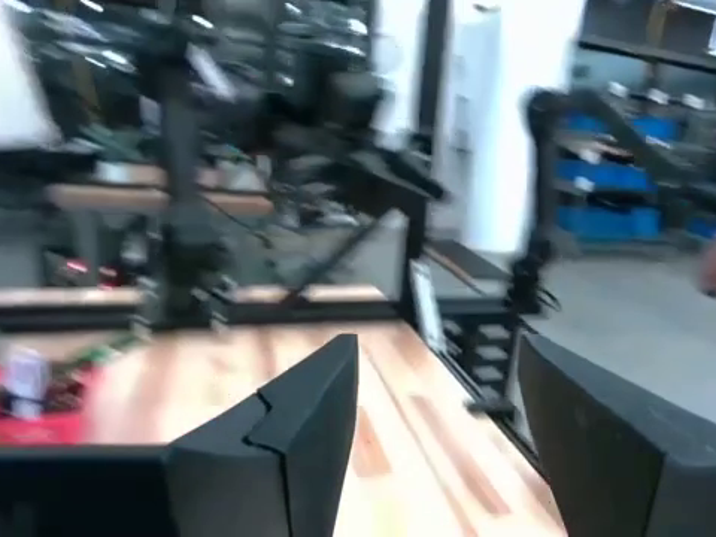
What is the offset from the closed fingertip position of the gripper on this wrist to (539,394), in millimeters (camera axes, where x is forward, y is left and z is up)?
(-18, -16, -4)

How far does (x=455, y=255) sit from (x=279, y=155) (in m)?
4.290

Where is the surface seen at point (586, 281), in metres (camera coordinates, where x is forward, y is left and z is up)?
(4.156, -2.050, -0.113)

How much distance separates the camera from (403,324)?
32.49 inches

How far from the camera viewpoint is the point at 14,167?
12.939 ft

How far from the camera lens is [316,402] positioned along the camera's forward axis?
7.2 centimetres

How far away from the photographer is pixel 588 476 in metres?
0.073

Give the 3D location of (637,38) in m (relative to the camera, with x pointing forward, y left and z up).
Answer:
(4.515, -2.750, 2.270)

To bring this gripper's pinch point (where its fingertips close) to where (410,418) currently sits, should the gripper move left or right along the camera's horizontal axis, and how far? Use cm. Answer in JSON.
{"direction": "right", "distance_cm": 4.3}

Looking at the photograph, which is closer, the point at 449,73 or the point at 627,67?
the point at 449,73

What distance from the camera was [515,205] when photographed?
4.624 metres

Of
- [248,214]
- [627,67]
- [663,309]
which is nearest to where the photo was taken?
[248,214]

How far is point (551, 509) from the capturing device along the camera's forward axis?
423 millimetres

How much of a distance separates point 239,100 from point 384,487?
42.2cm

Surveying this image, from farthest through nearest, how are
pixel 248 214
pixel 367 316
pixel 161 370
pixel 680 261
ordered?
pixel 680 261 > pixel 248 214 > pixel 367 316 > pixel 161 370

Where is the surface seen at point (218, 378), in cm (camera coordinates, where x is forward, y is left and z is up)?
(62.0, 17.3, -13.8)

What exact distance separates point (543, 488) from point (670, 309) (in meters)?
3.851

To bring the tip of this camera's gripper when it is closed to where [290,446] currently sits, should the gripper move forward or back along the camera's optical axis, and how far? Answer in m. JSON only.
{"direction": "back", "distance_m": 0.047}

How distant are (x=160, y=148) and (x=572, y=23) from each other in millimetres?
4572

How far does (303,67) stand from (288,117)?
0.052 metres

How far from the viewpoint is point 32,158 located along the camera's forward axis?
3.901 meters

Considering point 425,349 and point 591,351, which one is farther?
point 591,351

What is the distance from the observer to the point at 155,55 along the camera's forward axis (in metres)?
0.654

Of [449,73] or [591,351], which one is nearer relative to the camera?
[449,73]

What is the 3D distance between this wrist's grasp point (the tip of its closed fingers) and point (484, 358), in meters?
0.814

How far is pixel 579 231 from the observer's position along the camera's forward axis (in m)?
4.925
